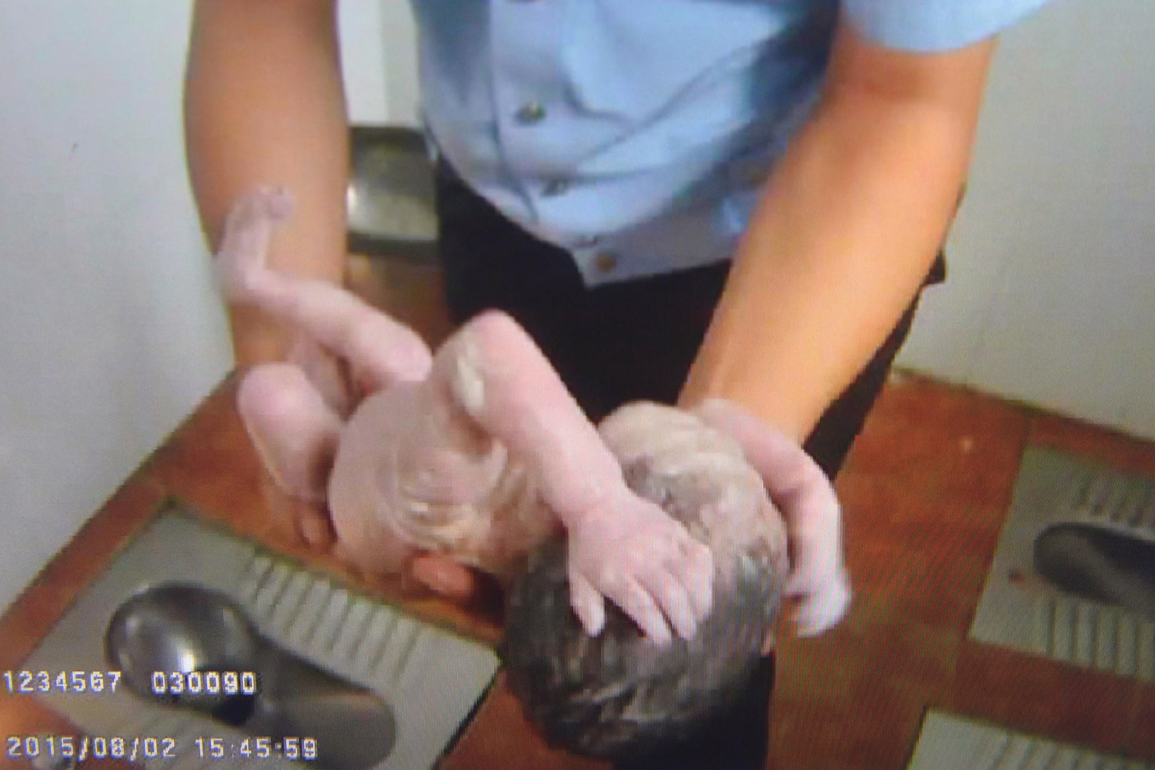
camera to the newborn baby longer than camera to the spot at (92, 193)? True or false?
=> False
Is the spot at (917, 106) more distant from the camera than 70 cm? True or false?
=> True
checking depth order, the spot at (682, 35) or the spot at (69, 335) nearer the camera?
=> spot at (682, 35)
